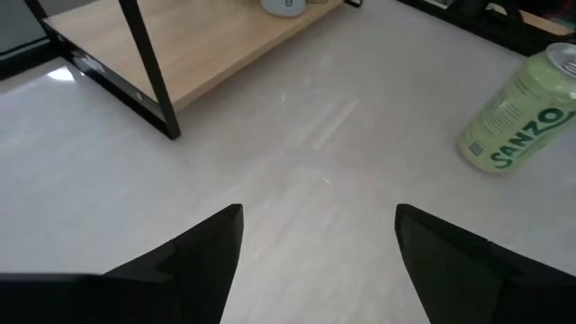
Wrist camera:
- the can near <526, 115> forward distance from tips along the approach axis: 15.2 centimetres
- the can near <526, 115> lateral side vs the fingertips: right
